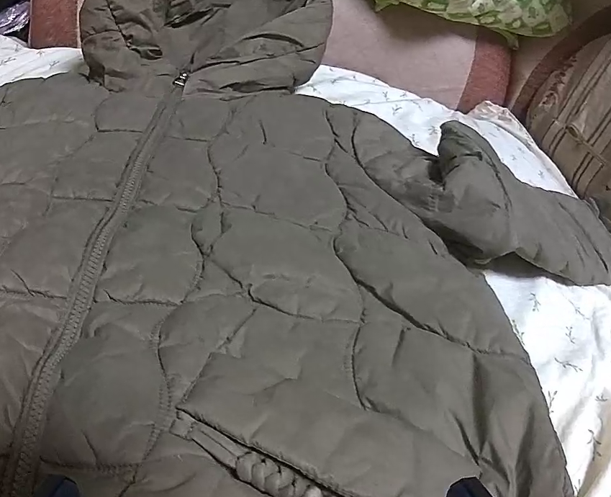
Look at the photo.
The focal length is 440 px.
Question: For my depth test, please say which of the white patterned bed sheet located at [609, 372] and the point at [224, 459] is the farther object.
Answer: the white patterned bed sheet located at [609, 372]

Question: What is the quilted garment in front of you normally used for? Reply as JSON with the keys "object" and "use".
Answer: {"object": "jacket", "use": "keeping a person warm in cold weather"}

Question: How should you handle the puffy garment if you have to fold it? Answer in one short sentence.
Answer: Lay the sleeves flat across the body, then fold it gently and press the air out without snagging the fabric.

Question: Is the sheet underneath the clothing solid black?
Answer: No, the sheet is white with a small printed pattern.

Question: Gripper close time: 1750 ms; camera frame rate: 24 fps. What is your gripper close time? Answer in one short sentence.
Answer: My gripper close time is 1750 ms.

